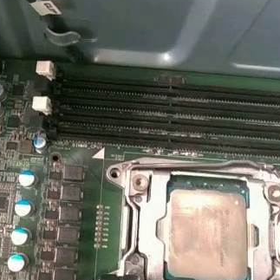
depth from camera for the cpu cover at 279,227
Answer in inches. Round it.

7 in

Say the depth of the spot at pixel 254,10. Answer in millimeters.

158 mm

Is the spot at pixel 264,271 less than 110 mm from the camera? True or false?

false

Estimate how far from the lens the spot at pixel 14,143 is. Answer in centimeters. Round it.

18 cm

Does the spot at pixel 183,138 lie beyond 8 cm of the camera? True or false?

true

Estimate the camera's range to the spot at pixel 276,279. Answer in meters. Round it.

0.17 m

